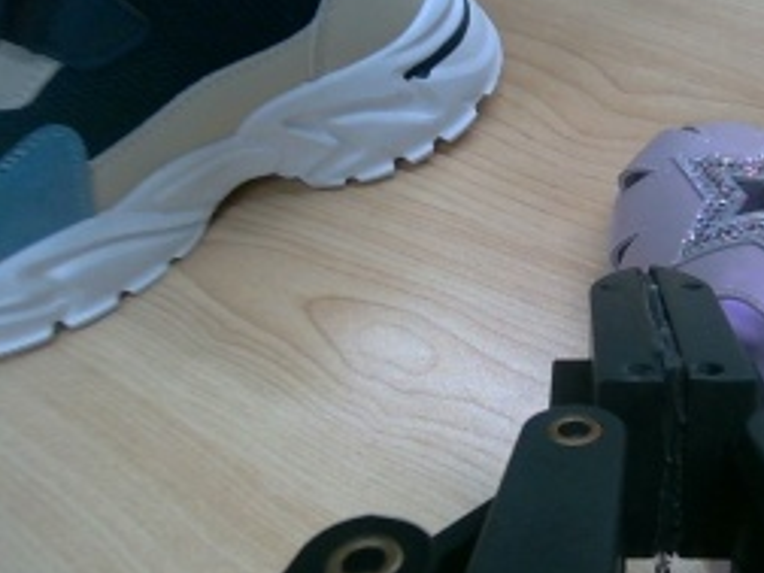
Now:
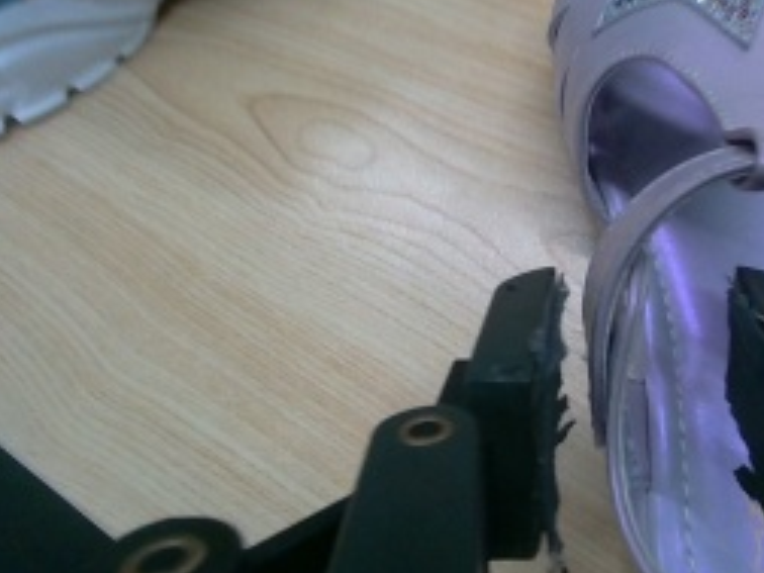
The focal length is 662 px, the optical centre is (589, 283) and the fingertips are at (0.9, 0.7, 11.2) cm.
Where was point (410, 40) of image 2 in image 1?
[463, 243]
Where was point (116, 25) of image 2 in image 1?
[175, 232]
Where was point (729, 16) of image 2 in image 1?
out of view
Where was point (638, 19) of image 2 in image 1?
[717, 259]
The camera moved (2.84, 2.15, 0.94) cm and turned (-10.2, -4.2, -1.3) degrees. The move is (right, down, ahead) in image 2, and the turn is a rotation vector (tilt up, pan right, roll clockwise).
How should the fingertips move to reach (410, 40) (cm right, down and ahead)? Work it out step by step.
Match in image 1: (463, 243)
Lens distortion: small
With the camera's turn undone = (463, 243) rotated by (10.2, 4.2, 1.3) degrees = (512, 121)
Parallax in x = 512 - 410 = 102 px
Pixels from centre = 512 - 589 = -77 px
Depth = (focal length * move right - pixels from centre * move ahead) / parallax = (662 * 2.84 - (-77) * 0.94) / 102 = (1880.08 - (-72.38)) / 102 = 1952.46 / 102 = 19.1 cm
Right of the camera = (x - centre x) * depth / focal length = (410 - 589) * 19.1 / 662 = -5.2 cm
Down from the camera = (y - centre y) * depth / focal length = (40 - 283) * 19.1 / 662 = -7.0 cm
Offset = (right, down, depth) - fingertips = (-5.2, -7.0, 19.1) - (0.9, 0.7, 11.2) = (-6.1, -7.7, 7.9) cm
Would closing now pinch that exact spot? no
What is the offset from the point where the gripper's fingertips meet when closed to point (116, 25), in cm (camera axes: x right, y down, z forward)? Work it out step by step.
Match in image 1: (175, 232)
Lens distortion: small
With the camera's turn undone = (175, 232) rotated by (10.2, 4.2, 1.3) degrees = (231, 106)
Parallax in x = 231 - 116 = 115 px
Pixels from centre = 231 - 589 = -358 px
Depth = (focal length * move right - pixels from centre * move ahead) / parallax = (662 * 2.84 - (-358) * 0.94) / 115 = (1880.08 - (-336.52)) / 115 = 2216.6 / 115 = 19.3 cm
Right of the camera ~ -14.0 cm
Down from the camera ~ -7.6 cm
Offset = (right, down, depth) - fingertips = (-14.0, -7.6, 19.3) - (0.9, 0.7, 11.2) = (-14.9, -8.3, 8.1) cm
Would closing now pinch that exact spot? no
